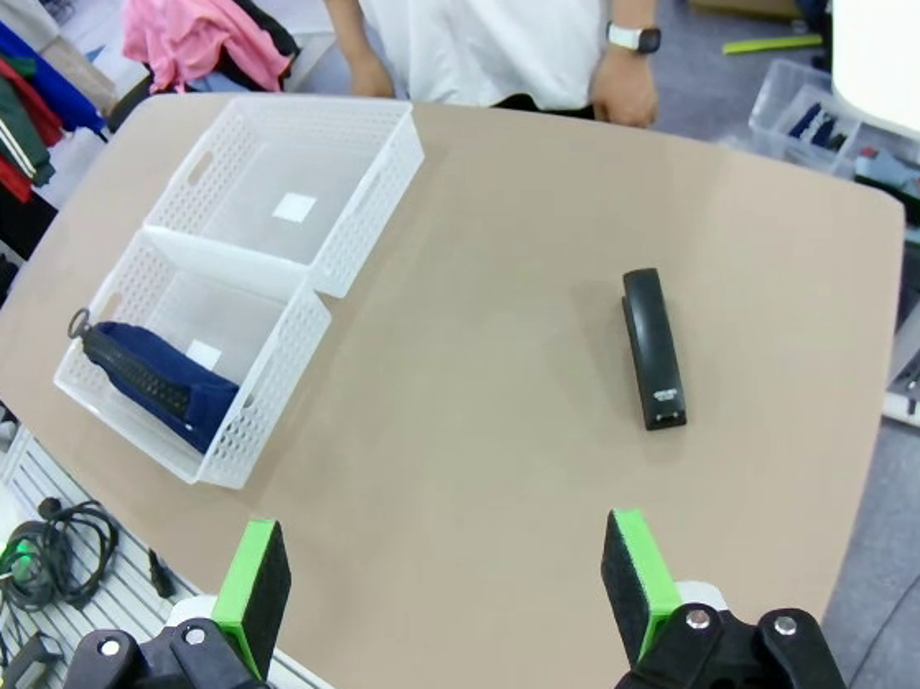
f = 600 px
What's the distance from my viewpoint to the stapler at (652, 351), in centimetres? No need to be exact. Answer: 42
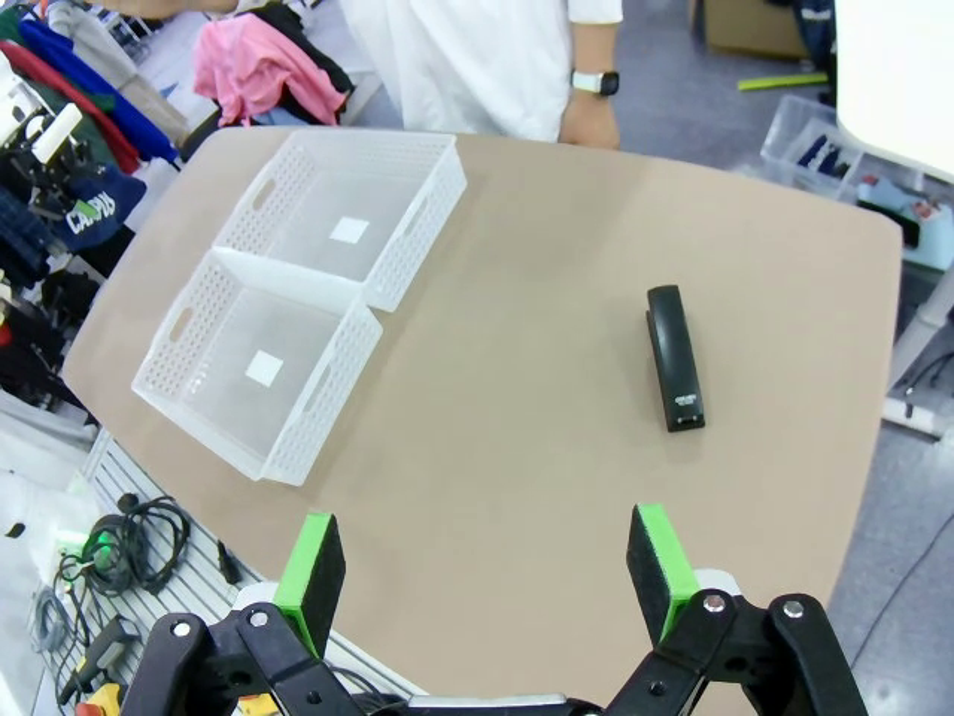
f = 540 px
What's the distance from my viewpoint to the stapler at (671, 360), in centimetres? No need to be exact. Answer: 42
